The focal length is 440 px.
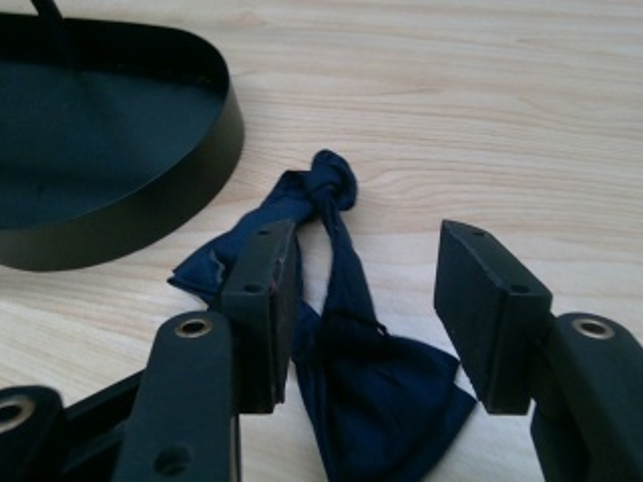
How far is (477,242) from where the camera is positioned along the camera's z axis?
94mm

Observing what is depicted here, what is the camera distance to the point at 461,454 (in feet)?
0.43

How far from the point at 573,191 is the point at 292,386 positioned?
0.15 m

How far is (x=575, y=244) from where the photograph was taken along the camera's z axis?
17.2cm

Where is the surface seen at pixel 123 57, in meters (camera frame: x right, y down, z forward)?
(-0.127, -0.118, 0.281)

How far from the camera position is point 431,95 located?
0.24 meters

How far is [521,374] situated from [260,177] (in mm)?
161

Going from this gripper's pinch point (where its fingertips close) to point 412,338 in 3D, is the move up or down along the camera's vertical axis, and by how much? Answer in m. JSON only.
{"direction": "down", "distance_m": 0.026}

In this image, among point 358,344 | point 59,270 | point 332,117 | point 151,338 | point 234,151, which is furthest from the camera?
point 332,117

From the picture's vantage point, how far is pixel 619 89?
0.23 m

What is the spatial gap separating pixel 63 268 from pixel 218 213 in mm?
69

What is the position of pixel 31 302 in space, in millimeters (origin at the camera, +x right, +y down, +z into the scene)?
(-120, 25, 182)

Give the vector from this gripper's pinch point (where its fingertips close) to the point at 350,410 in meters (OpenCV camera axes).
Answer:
(-0.002, 0.044, 0.021)

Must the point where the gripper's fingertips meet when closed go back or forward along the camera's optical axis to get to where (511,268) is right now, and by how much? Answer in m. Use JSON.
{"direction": "back", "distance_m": 0.030}

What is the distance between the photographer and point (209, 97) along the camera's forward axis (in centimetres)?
25.8

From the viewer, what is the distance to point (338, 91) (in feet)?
0.83

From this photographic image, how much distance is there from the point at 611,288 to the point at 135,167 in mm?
222

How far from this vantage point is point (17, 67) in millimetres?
304

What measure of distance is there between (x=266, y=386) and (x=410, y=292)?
9.8 cm

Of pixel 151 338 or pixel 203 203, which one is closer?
pixel 151 338

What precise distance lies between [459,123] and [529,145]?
0.119 ft

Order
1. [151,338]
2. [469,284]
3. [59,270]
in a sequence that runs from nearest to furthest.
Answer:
[469,284]
[151,338]
[59,270]

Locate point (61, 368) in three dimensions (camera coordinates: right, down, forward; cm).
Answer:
(-9.6, 4.7, 16.2)

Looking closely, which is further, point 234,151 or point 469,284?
point 234,151

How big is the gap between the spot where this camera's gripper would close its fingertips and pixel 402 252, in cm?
7.0

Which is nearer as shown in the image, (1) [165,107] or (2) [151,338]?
(2) [151,338]

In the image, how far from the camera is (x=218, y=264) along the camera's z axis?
0.17 meters
